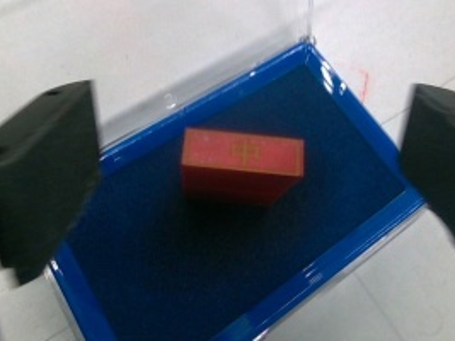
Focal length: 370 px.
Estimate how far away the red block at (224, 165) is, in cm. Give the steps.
Actual span ≈ 3.5 cm
Edge pixels: (180, 161), (304, 174)
Span in the image = √((304 - 180)² + (174 - 161)²) = 125 px
Depth = focal length · actual span / span in the image = 370 · 3.5 / 125 = 10.4 cm
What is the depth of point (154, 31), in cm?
17.9
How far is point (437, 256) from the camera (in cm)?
14.9
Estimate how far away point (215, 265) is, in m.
0.13
